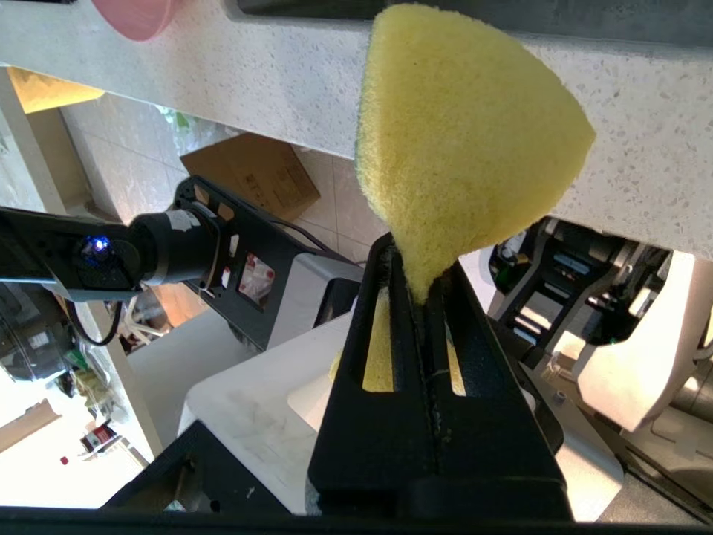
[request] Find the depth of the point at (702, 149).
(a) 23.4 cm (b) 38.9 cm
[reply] (a)
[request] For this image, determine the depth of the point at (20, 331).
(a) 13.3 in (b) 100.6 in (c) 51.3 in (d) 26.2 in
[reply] (c)
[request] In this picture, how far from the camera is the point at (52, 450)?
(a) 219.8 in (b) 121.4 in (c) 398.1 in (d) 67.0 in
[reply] (b)
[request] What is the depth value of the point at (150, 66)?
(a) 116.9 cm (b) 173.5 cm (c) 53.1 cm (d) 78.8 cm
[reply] (c)
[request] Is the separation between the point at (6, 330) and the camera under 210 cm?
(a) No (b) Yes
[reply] (b)
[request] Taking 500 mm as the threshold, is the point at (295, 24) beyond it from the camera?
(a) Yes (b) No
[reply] (b)
